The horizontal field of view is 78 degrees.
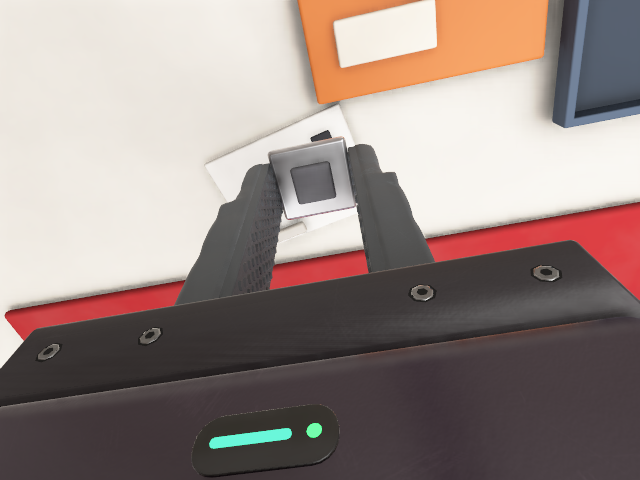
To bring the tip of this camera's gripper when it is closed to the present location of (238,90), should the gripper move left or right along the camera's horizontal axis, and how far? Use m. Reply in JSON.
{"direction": "left", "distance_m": 0.043}

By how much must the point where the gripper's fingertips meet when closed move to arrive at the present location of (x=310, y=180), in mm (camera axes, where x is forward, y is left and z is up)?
(-7, 1, -2)

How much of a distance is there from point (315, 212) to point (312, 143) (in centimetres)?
3.3

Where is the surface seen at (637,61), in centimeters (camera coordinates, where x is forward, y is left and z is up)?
(20.9, -16.7, 9.4)

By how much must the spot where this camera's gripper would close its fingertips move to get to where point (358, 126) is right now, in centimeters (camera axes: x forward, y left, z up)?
(5.0, -2.6, 3.9)

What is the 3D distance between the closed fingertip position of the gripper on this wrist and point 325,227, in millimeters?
88

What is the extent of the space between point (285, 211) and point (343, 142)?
0.04 meters

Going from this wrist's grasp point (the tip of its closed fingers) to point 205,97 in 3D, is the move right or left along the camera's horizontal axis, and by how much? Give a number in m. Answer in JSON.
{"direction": "left", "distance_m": 0.062}

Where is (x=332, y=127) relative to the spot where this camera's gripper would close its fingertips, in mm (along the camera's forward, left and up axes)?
(47, -10, 37)

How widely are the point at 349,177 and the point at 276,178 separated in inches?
1.30

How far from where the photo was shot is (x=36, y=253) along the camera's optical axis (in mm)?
279

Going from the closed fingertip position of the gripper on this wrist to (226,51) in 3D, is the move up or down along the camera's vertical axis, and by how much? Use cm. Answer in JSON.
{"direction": "up", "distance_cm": 7.3}

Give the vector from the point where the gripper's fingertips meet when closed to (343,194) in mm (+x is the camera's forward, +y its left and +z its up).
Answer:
(0, -14, -7)

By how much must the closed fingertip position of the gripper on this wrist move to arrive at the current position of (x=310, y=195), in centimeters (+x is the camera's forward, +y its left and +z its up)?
(-0.3, 0.1, -0.8)

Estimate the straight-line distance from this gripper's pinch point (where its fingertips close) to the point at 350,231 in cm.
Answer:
9.3

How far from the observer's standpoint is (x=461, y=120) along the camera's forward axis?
0.23 m

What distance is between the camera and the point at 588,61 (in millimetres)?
209

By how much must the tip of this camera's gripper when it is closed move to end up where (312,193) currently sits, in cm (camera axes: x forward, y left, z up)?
(-0.4, 0.1, -0.7)

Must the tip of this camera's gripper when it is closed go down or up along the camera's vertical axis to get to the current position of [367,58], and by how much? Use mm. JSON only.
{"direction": "up", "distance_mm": 64}

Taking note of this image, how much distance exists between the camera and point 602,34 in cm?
20.2
